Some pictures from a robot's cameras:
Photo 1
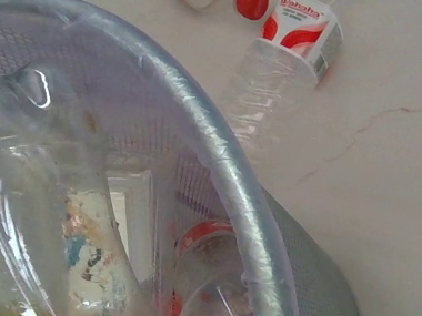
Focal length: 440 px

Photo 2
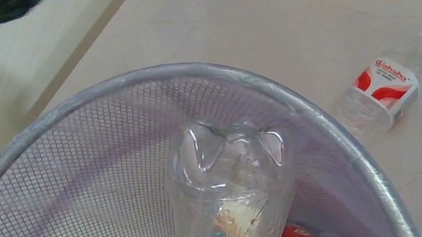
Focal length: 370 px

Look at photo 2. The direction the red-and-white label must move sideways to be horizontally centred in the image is left.
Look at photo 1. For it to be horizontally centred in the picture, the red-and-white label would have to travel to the left.
